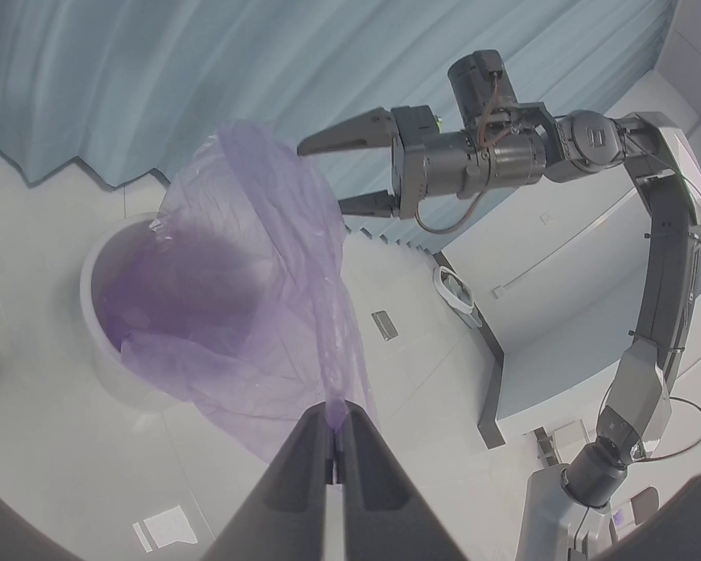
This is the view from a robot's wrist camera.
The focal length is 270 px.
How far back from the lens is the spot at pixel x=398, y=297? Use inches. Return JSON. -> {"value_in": 47.5}
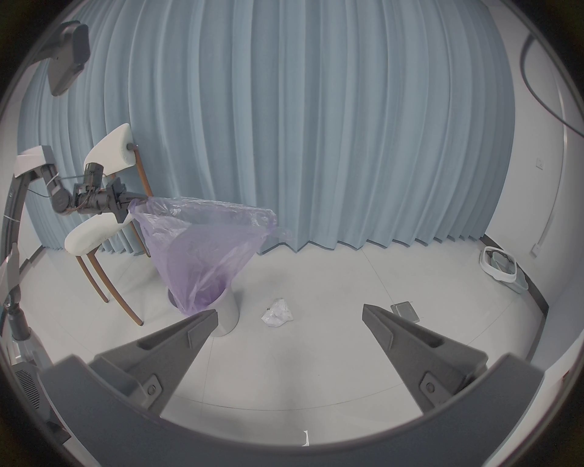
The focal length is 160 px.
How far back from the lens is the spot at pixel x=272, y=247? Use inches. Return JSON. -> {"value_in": 35.9}
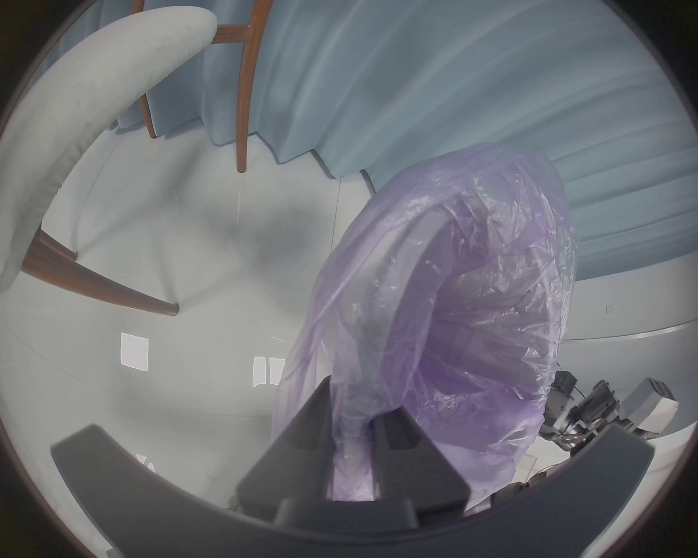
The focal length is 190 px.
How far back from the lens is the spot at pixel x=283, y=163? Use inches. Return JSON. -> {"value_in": 20.8}
